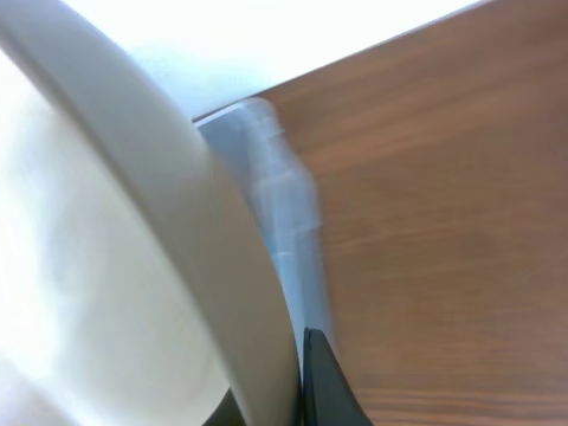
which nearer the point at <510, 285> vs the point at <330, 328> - The point at <510, 285>.
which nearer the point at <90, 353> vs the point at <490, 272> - The point at <90, 353>.
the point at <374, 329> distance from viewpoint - 37.0 centimetres.
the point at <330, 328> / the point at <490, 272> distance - 15.8 centimetres.
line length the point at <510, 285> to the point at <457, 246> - 5.3 centimetres.
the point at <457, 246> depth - 35.3 centimetres.
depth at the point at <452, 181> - 37.1 centimetres.
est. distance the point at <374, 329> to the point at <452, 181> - 16.1 centimetres.
